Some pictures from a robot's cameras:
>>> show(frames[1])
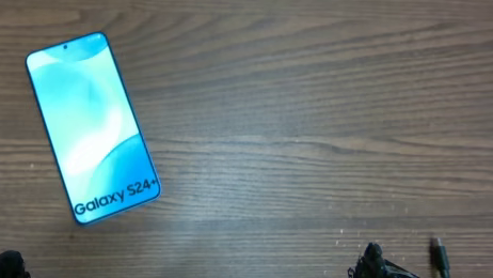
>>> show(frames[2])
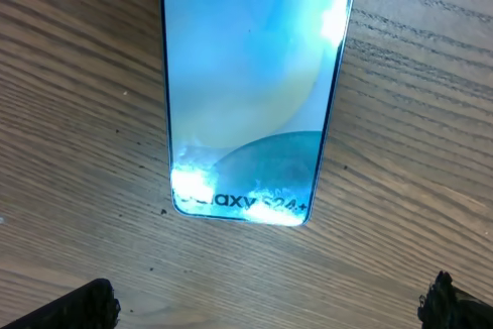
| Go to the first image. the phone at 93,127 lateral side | left |
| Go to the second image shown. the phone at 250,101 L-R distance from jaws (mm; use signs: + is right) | -11 |
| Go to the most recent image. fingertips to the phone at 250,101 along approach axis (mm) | 76 |
